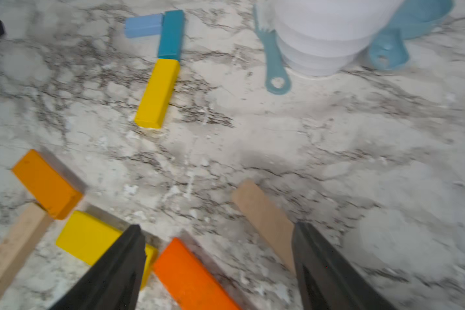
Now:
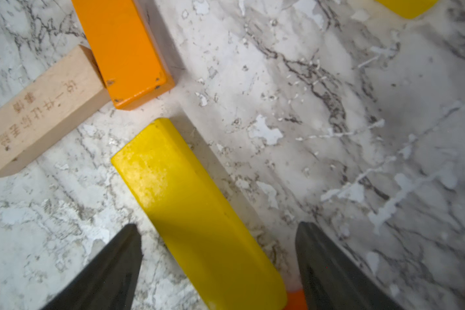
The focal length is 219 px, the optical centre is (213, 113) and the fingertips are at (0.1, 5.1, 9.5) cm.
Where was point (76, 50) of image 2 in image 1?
[29, 204]
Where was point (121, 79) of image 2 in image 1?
[53, 204]
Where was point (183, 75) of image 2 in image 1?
[86, 189]
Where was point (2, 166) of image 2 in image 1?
out of view
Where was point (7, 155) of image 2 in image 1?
out of view
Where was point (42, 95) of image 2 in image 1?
[13, 235]
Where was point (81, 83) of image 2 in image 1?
[34, 217]
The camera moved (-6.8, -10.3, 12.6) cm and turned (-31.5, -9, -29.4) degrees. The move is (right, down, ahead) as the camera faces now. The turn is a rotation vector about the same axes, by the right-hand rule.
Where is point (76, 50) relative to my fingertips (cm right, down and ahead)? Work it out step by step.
In image 1: (29, 204)
Lens distortion: small, but non-square pixels can throw off triangulation
Estimated depth ≈ 10.5 cm
Right of the camera ≈ -6.6 cm
Down from the camera ≈ -2.8 cm
From the fingertips = (right, down, depth) - fingertips = (-6.6, -2.8, 10.5) - (0.1, 5.1, 9.5) = (-6.7, -7.9, 1.0) cm
Between the fingers? no
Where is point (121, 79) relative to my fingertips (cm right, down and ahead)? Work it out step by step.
In image 1: (53, 204)
Lens distortion: small, but non-square pixels can throw off triangulation
Estimated depth ≈ 10.1 cm
Right of the camera = (x - centre x) · depth / focal length = (121 - 213) · 10.1 / 219 = -4.2 cm
Down from the camera = (y - centre y) · depth / focal length = (79 - 113) · 10.1 / 219 = -1.6 cm
From the fingertips = (right, down, depth) - fingertips = (-4.2, -1.6, 10.1) - (0.1, 5.1, 9.5) = (-4.3, -6.7, 0.6) cm
Between the fingers? no
